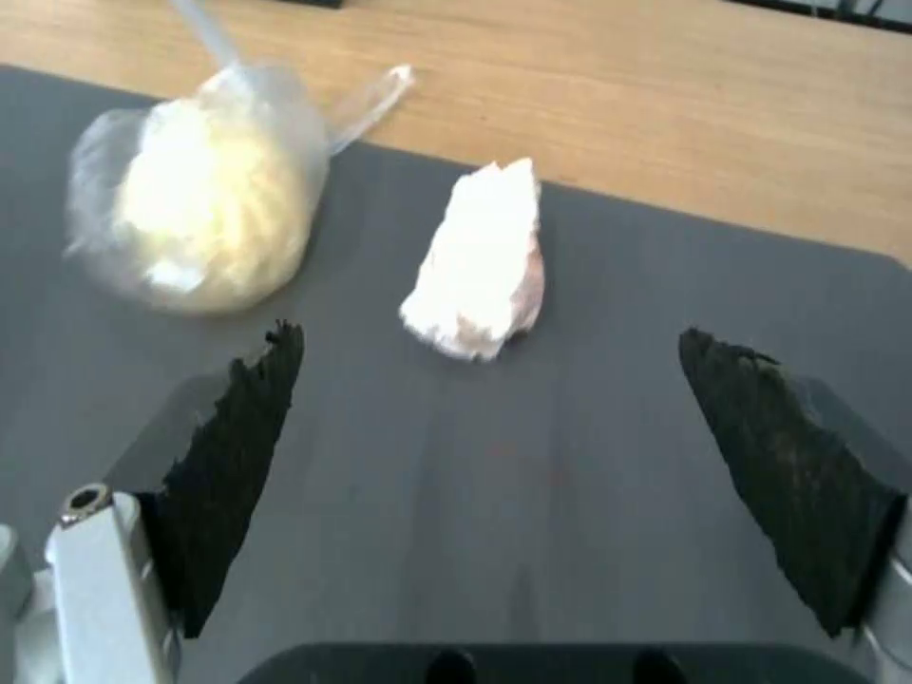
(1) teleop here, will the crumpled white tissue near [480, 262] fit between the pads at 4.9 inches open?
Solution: yes
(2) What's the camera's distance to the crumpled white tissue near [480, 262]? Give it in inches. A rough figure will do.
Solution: 8 inches
